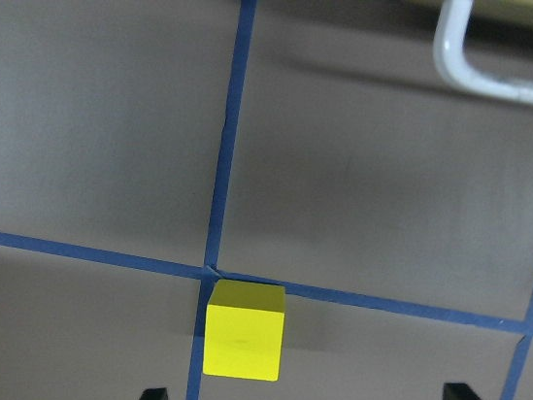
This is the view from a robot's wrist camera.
<question>How wide does the bright yellow block measure? Answer not visible if you can't see it.</question>
<answer>about 5.1 centimetres</answer>
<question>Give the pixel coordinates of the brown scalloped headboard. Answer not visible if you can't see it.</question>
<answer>not visible</answer>
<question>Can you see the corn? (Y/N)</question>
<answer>N</answer>
